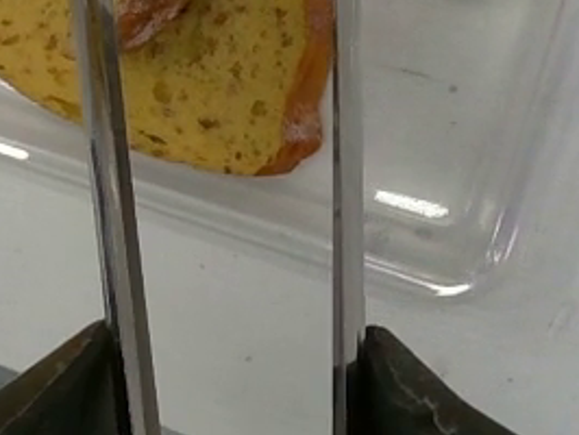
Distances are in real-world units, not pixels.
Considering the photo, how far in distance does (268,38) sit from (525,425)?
0.156 meters

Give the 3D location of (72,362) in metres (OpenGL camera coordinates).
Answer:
(-0.030, -0.020, -0.119)

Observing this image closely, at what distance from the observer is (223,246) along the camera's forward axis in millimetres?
306

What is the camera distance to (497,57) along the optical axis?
0.869 feet

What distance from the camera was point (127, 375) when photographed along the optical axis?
5.51 inches

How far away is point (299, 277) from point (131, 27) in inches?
4.49

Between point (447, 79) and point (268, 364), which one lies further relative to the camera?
point (268, 364)

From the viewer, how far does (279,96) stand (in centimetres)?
25.9

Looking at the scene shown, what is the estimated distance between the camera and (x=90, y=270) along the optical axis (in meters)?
0.324

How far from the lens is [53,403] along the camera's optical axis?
0.102m

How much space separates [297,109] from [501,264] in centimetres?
8.4

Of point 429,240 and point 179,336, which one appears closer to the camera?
point 429,240

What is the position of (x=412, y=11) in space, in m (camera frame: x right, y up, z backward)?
(0.038, 0.064, -0.269)

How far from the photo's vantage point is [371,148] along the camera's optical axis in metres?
0.282

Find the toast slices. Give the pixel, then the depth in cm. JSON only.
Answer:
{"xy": [168, 59], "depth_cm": 26.5}

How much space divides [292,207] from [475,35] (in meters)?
0.082

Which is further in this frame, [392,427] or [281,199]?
[281,199]

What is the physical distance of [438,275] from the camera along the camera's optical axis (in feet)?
0.940
